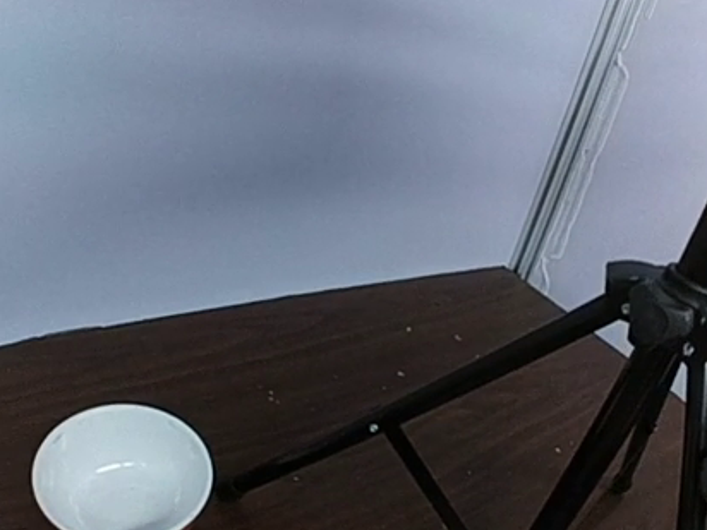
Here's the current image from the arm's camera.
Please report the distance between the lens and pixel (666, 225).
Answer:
roughly 69.4 centimeters
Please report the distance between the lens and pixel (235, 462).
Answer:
roughly 42.3 centimeters
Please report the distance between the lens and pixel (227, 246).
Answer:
roughly 59.0 centimeters
